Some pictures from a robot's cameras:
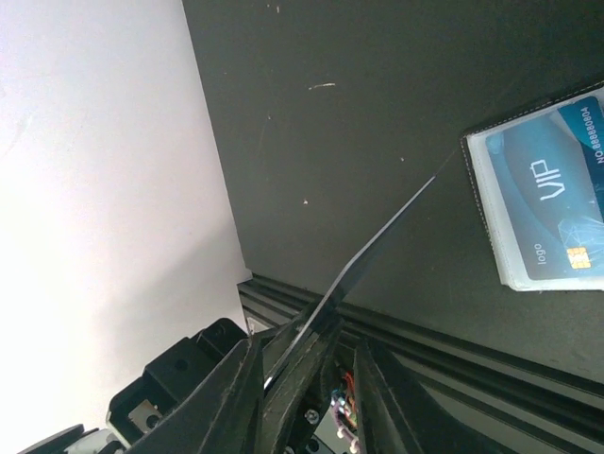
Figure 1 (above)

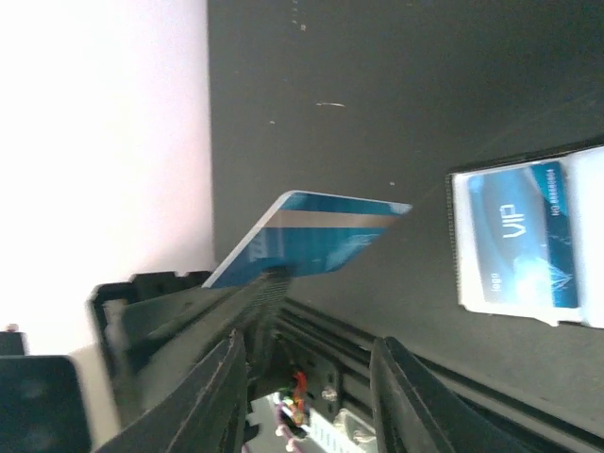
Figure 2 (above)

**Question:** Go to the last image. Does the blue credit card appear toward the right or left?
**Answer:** right

